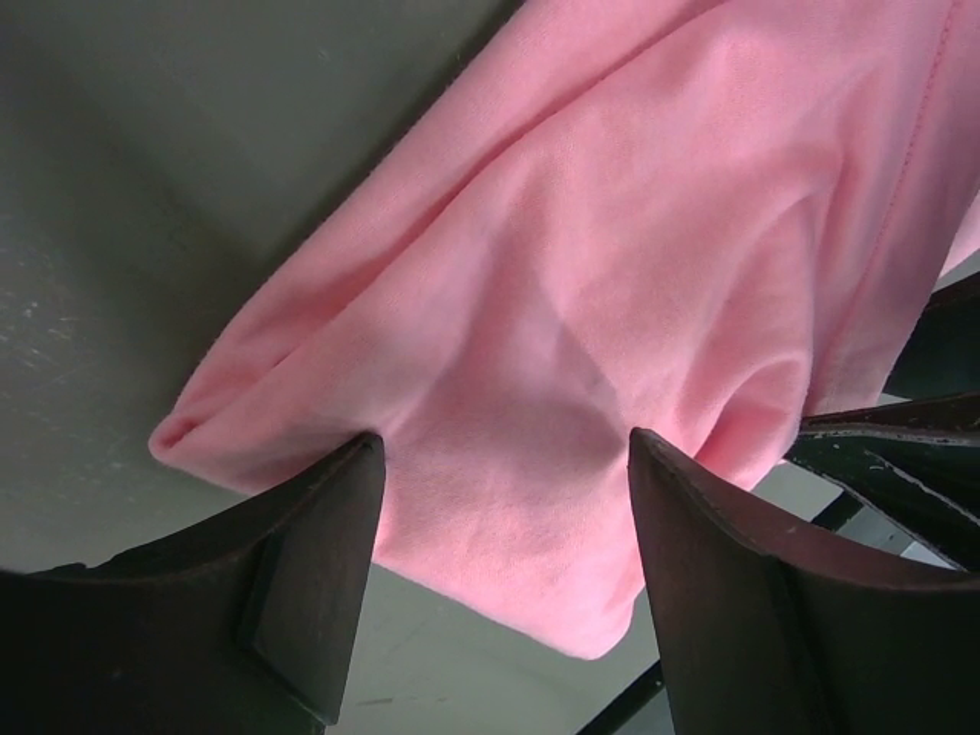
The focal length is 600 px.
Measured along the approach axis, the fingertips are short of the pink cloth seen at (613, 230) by 32 millimeters.
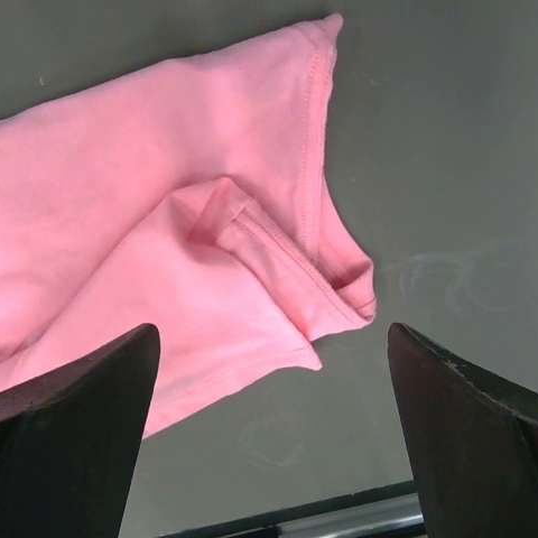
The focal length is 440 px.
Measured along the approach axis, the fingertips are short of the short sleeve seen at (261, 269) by 68 millimeters.
